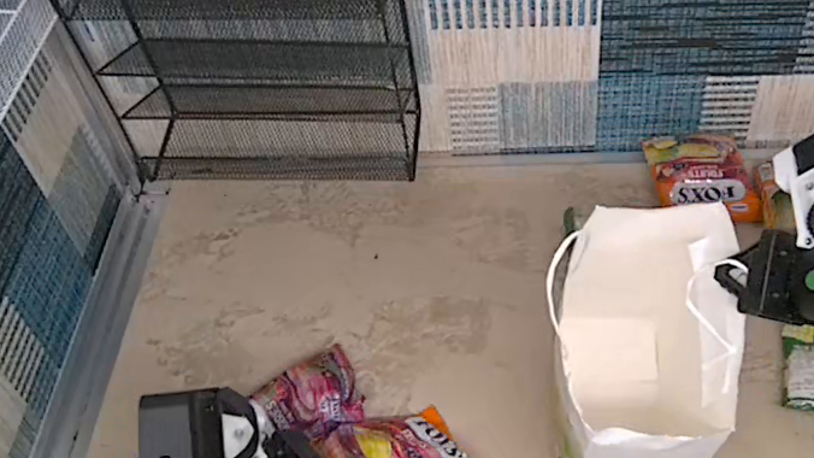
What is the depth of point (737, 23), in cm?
113.7
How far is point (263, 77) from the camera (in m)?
1.173
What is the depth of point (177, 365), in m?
1.038
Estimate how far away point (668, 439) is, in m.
0.689
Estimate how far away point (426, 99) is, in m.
1.190
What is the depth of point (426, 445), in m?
0.909
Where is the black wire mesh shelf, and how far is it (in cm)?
(235, 47), 113.5 cm
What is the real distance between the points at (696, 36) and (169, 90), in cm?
66.6
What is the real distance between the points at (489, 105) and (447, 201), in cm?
14.2
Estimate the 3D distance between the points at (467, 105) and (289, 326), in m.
0.371
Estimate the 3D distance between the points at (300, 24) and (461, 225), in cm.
31.6
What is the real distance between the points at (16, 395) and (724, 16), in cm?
92.1
